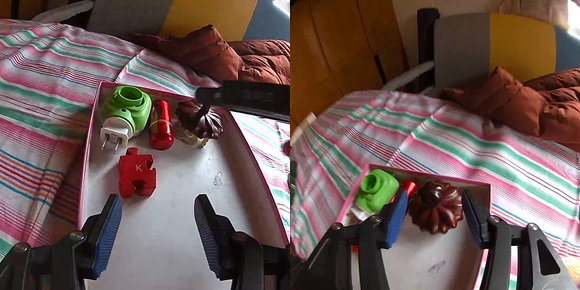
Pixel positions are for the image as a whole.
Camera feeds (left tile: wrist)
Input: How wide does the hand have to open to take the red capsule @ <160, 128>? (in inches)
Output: 0.9 inches.
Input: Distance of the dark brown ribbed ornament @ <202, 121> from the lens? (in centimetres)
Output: 21.9 centimetres.
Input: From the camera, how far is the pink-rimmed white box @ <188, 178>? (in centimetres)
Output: 20.2 centimetres.
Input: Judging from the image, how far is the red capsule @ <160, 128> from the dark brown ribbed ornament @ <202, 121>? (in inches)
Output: 2.0 inches.
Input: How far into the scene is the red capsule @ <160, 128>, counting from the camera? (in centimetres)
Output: 20.6 centimetres.
